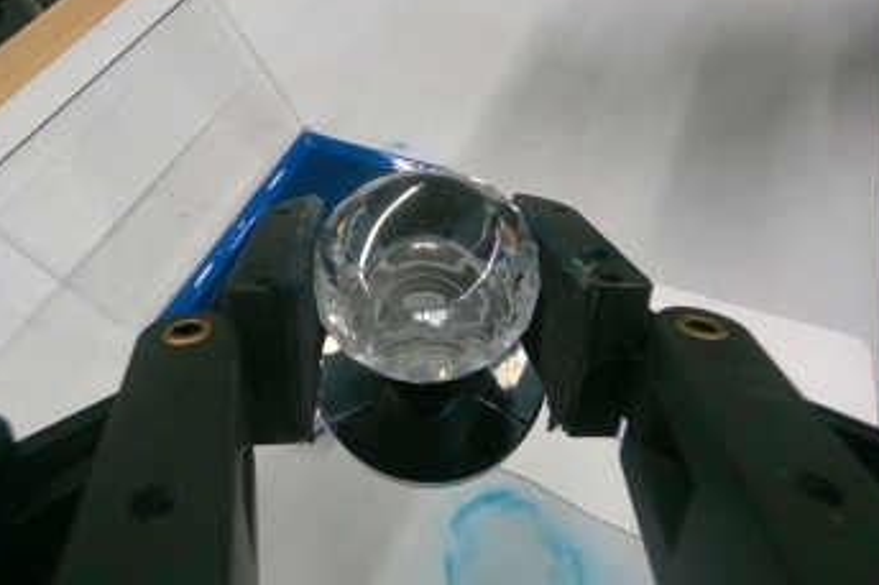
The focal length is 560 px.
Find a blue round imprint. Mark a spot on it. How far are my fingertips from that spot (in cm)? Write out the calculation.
Where the fingertips would meet: at (413, 255), depth: about 10.8 cm
Blue round imprint: at (509, 547), depth: about 18.9 cm
Forward = object depth - fingertip depth = 18.9 - 10.8 = 8.1 cm
Right of the fingertips: about 3.7 cm
Down from the fingertips: about 9.7 cm
Straight-line distance = sqrt(forward^2 + right^2 + down^2) = sqrt(8.1^2 + 3.7^2 + 9.7^2) = 13.2 cm
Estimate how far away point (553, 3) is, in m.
0.36
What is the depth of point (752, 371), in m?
0.07
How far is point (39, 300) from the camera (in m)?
0.27
